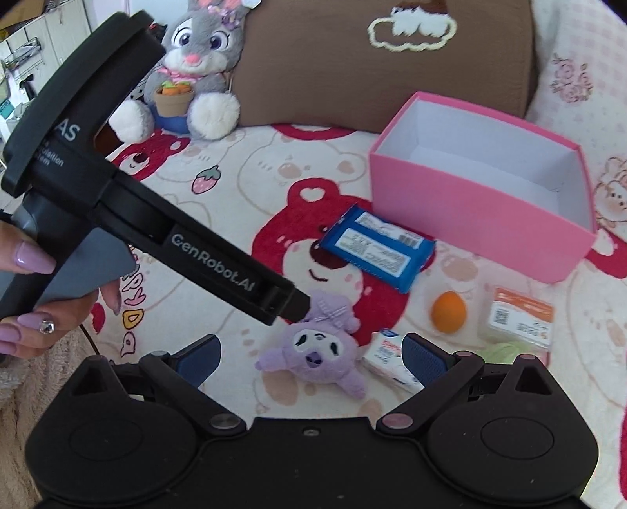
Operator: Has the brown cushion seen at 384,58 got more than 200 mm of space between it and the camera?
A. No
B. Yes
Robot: B. Yes
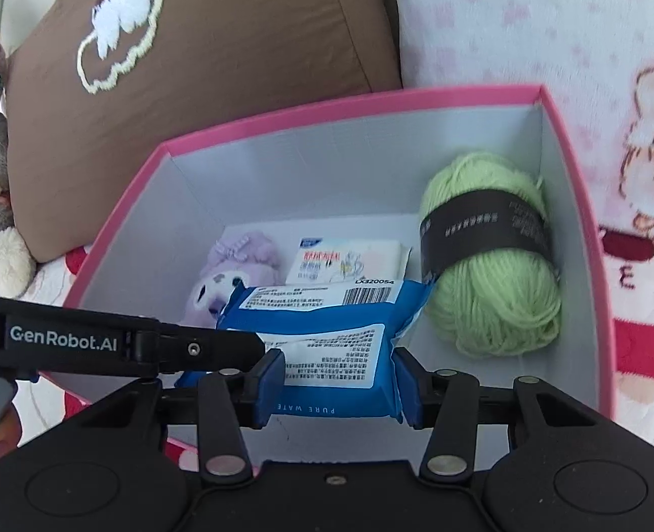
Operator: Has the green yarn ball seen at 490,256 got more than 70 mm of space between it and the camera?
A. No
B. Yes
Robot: B. Yes
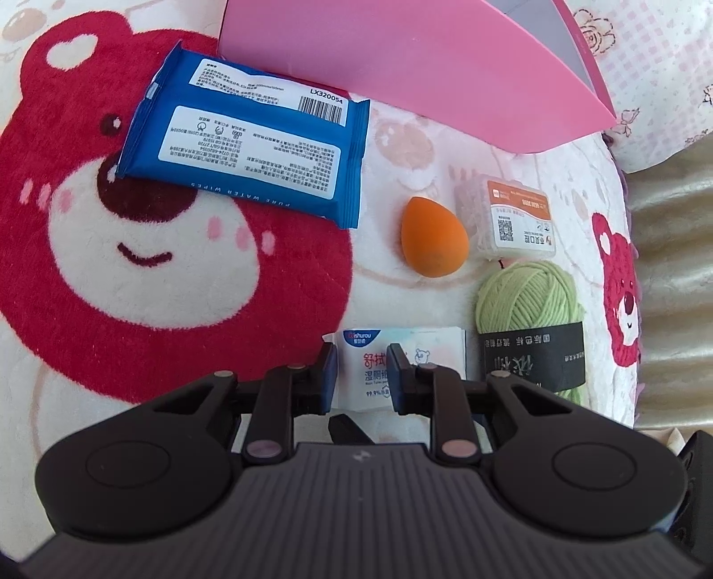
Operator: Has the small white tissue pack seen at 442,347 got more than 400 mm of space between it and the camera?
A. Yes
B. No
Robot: B. No
